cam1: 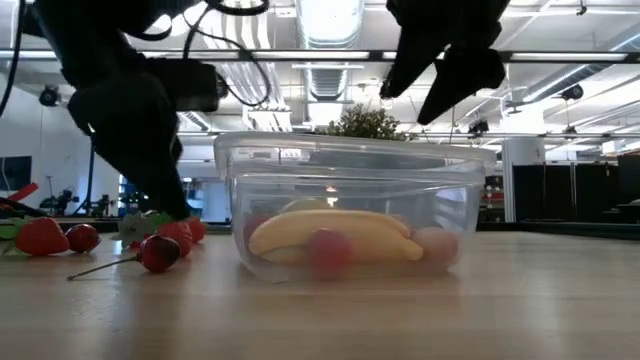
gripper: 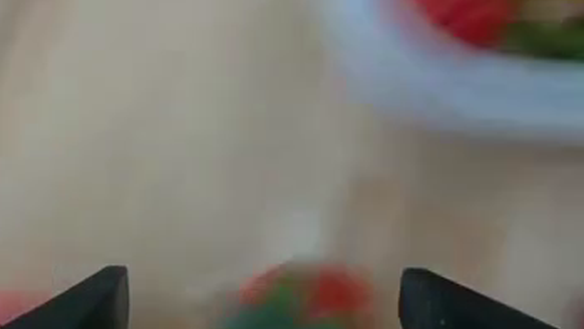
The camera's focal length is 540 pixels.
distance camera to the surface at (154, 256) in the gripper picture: 13.9 cm
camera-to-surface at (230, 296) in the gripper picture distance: 14.0 cm
